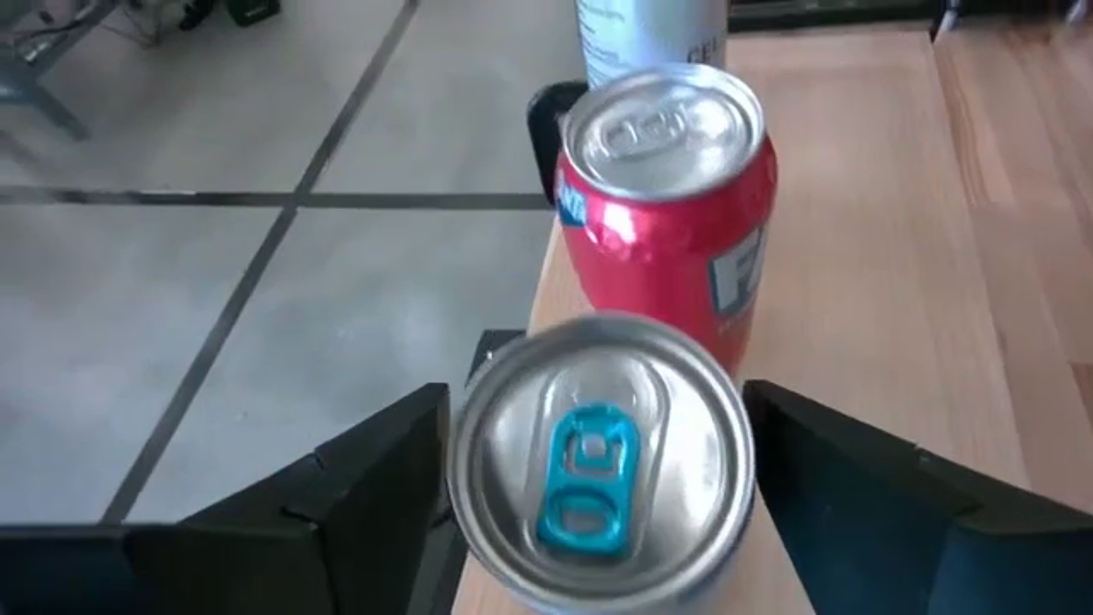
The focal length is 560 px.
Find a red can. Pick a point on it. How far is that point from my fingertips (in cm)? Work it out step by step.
Where the fingertips would meet: pixel (601, 409), depth ~ 11.0 cm
Red can: pixel (672, 204), depth ~ 14.2 cm
Ahead = object depth - fingertip depth = 14.2 - 11.0 = 3.2 cm
Right of the fingertips ~ 2.1 cm
Down from the fingertips ~ -4.7 cm
Total distance = sqrt(ahead**2 + right**2 + down**2) = sqrt(3.2**2 + 2.1**2 + (-4.7)**2) = 6.1 cm
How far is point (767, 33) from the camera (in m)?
0.611
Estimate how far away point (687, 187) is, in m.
0.140
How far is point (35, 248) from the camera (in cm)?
214.1
